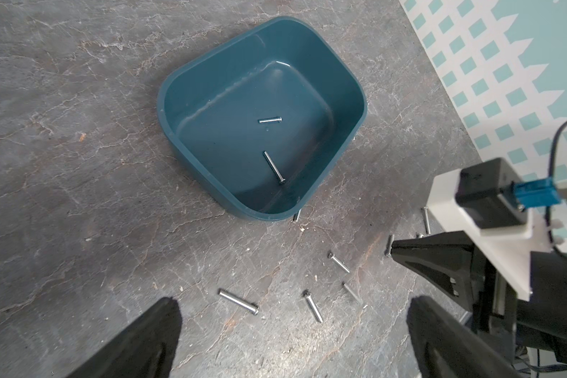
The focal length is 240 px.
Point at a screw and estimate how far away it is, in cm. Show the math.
Pixel: (331, 256)
Opposite edges: (328, 253), (347, 273)
Size in the image = √((347 − 328)² + (273 − 253)²) = 28 px
Real size ≈ 3.5 cm
Distance = focal length × real size ÷ size in the image = 240 × 3.5 ÷ 28 = 30.0 cm
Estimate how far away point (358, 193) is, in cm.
35.2
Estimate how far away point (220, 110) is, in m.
0.289
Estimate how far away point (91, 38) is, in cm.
25.1
